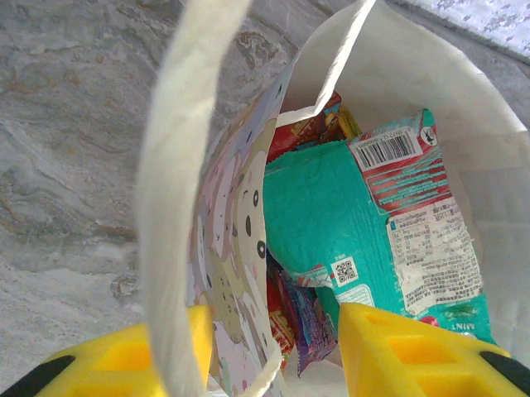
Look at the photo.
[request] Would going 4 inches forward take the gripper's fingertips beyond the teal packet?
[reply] Yes.
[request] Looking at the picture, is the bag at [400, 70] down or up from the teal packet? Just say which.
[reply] up
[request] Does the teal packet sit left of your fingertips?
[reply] No.
